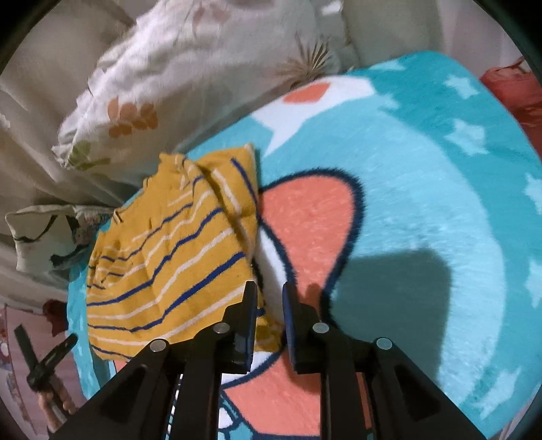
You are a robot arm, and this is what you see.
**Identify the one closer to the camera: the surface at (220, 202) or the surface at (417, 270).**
surface at (417, 270)

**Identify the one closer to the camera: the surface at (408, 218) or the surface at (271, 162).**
surface at (408, 218)

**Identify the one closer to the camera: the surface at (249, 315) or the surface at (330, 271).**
surface at (249, 315)

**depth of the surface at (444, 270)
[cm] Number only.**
10.2

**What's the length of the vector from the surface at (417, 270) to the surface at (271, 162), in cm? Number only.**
16.4

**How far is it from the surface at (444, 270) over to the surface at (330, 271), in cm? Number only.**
8.7

